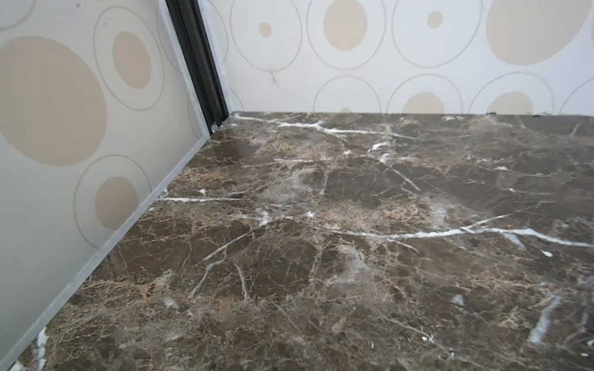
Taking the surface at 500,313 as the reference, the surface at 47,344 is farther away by 3.2 centimeters.
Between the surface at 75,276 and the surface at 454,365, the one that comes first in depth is the surface at 454,365.
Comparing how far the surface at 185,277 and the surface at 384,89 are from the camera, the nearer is the surface at 185,277.
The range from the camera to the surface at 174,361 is 19.7 centimeters.
